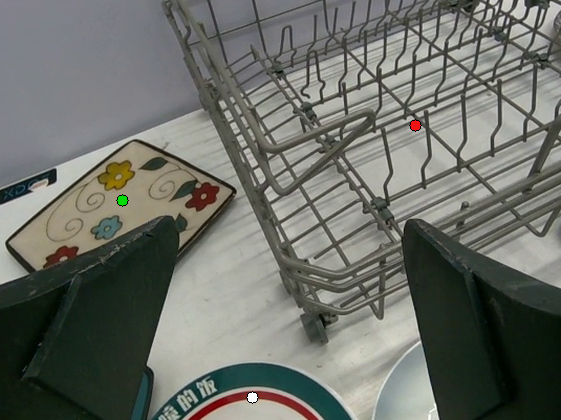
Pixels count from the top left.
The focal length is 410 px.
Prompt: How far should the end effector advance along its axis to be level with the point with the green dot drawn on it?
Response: ~22.8 centimeters

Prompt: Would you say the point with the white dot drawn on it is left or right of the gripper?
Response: Left

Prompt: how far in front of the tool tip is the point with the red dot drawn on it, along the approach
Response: ~31.5 centimeters

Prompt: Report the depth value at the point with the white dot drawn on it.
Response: ~34.3 centimeters

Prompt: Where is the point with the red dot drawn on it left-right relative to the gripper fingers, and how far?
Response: 15.0 centimeters to the right

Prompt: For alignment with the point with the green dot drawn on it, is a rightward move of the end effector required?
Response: No

